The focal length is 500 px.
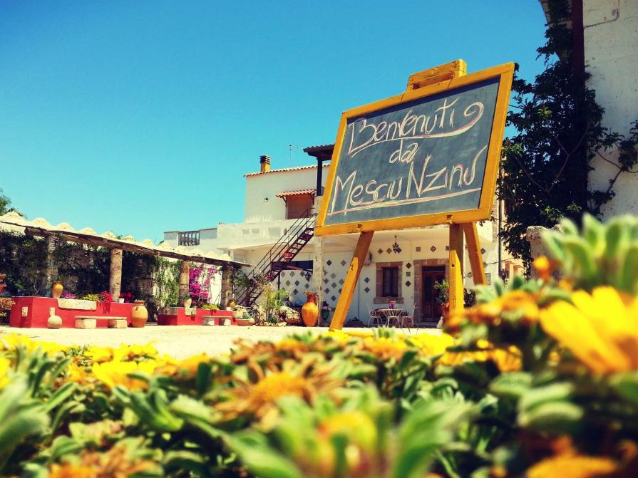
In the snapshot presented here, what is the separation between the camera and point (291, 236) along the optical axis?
17952 millimetres

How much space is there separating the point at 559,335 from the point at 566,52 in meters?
11.5

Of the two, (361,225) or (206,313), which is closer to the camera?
(361,225)

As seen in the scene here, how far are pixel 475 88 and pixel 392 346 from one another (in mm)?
4079

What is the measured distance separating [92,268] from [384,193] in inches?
514

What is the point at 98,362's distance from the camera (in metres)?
1.11

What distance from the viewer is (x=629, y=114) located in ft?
29.2

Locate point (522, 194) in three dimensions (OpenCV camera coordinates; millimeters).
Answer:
(3980, -866, 9760)

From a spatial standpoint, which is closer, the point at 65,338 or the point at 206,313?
the point at 65,338

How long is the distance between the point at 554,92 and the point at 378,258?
26.9ft

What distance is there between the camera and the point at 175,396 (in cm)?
76

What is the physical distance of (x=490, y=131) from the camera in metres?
4.19

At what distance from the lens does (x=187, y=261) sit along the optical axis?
16.5 metres

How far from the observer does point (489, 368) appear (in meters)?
0.72

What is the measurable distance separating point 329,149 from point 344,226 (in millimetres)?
13027

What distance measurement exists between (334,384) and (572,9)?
36.8 feet

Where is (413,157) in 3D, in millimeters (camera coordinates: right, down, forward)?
(889, -769, 4672)

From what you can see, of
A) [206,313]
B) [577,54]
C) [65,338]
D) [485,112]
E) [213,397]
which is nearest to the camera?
[213,397]

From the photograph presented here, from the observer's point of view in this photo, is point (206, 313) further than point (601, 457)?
Yes

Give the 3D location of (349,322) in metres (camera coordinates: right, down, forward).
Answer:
(0.99, 2.68, 16.00)

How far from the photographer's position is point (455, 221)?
4.15 meters

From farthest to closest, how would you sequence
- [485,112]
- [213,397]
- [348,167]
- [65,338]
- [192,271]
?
[192,271]
[65,338]
[348,167]
[485,112]
[213,397]

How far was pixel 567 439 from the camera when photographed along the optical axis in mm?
411
